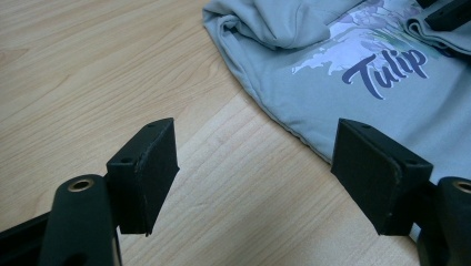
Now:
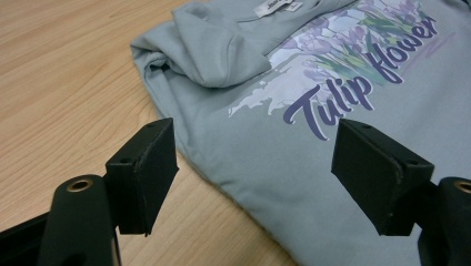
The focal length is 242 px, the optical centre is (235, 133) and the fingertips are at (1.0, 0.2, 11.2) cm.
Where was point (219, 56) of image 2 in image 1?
[288, 20]
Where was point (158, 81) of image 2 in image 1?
[230, 39]
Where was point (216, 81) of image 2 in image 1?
[285, 40]
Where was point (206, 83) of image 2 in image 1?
[277, 41]
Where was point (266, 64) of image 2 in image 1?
[326, 33]
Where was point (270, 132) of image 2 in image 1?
[330, 89]
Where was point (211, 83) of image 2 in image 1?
[281, 41]
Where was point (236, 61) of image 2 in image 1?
[302, 26]
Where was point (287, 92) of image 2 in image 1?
[345, 58]
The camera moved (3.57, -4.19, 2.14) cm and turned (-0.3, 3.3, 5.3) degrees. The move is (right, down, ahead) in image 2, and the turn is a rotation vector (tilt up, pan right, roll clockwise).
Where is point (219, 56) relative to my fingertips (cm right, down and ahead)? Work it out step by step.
Match in image 1: (288, 20)
Lens distortion: small
Without the rotation = (288, 20) rotated by (0.3, -3.3, -5.3) degrees = (263, 16)
Parallax in x = 263 - 219 = 44 px
Pixels from centre = 263 - 235 = 28 px
Depth = (focal length * move right - pixels from centre * move ahead) / parallax = (242 * 3.57 - 28 * 2.14) / 44 = (863.94 - 59.92) / 44 = 804.02 / 44 = 18.3 cm
Right of the camera = (x - centre x) * depth / focal length = (219 - 235) * 18.3 / 242 = -1.2 cm
Down from the camera = (y - centre y) * depth / focal length = (56 - 133) * 18.3 / 242 = -5.8 cm
Offset = (right, down, depth) - fingertips = (-1.2, -5.8, 18.3) - (1.0, 0.2, 11.2) = (-2.2, -6.0, 7.1) cm
Between the fingers? no
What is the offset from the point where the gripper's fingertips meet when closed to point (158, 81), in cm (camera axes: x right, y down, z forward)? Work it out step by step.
Match in image 1: (230, 39)
Lens distortion: small
Without the rotation = (230, 39) rotated by (0.3, -3.3, -5.3) degrees = (207, 39)
Parallax in x = 207 - 158 = 49 px
Pixels from centre = 207 - 235 = -28 px
Depth = (focal length * move right - pixels from centre * move ahead) / parallax = (242 * 3.57 - (-28) * 2.14) / 49 = (863.94 - (-59.92)) / 49 = 923.86 / 49 = 18.9 cm
Right of the camera = (x - centre x) * depth / focal length = (158 - 235) * 18.9 / 242 = -6.0 cm
Down from the camera = (y - centre y) * depth / focal length = (81 - 133) * 18.9 / 242 = -4.1 cm
Offset = (right, down, depth) - fingertips = (-6.0, -4.1, 18.9) - (1.0, 0.2, 11.2) = (-7.0, -4.3, 7.7) cm
Between the fingers? no
